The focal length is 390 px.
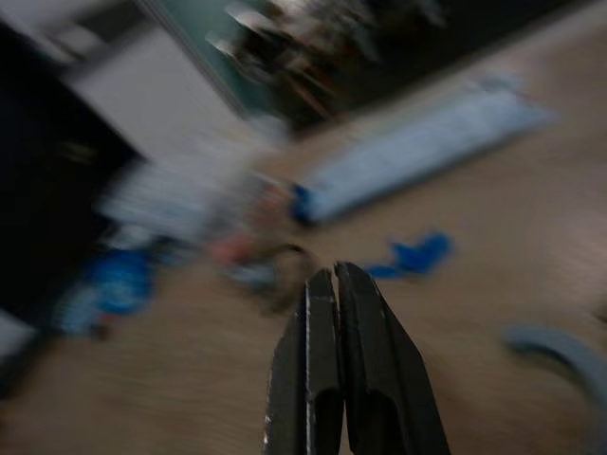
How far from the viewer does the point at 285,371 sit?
2.85 inches

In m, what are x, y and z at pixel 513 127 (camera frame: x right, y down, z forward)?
(0.157, -0.077, 0.291)

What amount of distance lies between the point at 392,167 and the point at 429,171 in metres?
0.03

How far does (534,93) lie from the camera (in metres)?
0.32

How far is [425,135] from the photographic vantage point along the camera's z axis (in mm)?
334

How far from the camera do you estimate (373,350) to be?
0.242ft

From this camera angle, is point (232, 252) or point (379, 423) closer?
point (379, 423)

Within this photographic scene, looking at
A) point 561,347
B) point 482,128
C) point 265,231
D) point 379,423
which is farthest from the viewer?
point 265,231

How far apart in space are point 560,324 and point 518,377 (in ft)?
0.11

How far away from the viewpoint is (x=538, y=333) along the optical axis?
17.5cm

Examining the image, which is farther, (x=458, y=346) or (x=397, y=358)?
(x=458, y=346)

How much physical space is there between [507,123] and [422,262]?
137mm

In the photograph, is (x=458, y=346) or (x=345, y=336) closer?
(x=345, y=336)

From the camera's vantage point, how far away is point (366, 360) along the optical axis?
0.07 metres

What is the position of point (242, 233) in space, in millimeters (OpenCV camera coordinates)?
(-67, 5, 415)

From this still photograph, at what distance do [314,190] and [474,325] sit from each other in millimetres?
207

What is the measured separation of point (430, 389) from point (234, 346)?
0.26 meters

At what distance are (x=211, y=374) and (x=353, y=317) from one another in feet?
0.84

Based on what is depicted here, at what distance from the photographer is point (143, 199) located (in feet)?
1.57

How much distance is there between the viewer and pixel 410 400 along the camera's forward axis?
2.62 inches

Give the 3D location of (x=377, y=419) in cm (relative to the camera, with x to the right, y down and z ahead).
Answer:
(1.3, 3.3, 6.8)

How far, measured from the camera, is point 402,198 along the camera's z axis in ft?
1.06

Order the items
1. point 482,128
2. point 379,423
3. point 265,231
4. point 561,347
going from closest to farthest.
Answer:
point 379,423
point 561,347
point 482,128
point 265,231
